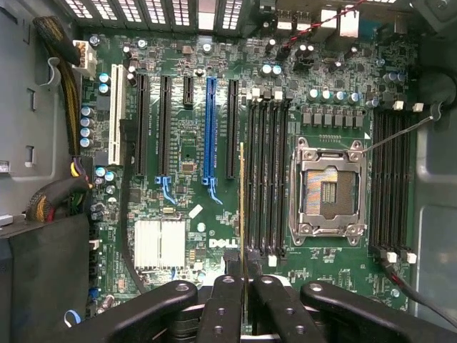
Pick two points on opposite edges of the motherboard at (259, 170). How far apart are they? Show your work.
Real size ≈ 30.4 cm
Edge pixels: (94, 170), (413, 170)
Size in pixels = 413 − 94 = 319 px
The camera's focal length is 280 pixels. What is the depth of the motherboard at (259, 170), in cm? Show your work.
Distance from the camera = focal length × real size / size in pixels = 280 × 30.4 / 319 = 26.7 cm
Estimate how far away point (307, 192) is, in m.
0.267
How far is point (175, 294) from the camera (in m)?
0.096
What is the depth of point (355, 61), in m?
0.273
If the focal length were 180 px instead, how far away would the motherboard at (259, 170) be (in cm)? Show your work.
Distance from the camera = focal length × real size / size in pixels = 180 × 30.4 / 319 = 17.2 cm
